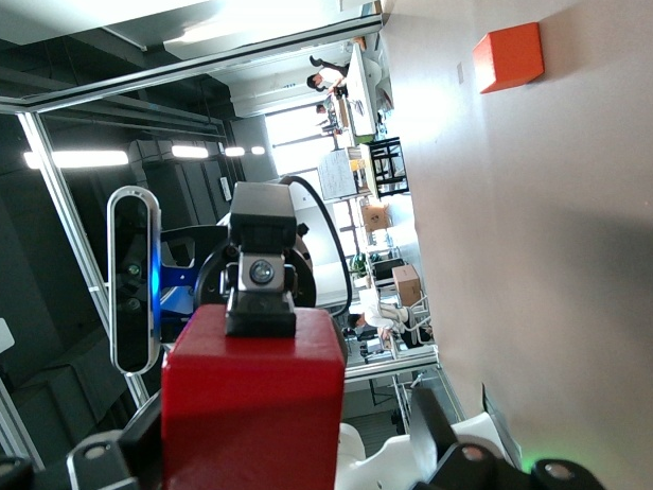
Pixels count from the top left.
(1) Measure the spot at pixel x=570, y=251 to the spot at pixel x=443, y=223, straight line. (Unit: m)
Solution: 0.517 metres
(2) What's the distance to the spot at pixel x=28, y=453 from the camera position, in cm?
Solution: 102.0 centimetres
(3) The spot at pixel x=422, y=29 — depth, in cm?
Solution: 77.7 centimetres
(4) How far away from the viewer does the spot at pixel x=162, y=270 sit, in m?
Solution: 0.265 metres
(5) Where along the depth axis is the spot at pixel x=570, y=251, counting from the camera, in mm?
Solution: 402 millimetres
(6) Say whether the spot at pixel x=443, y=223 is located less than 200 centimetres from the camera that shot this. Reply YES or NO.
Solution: YES
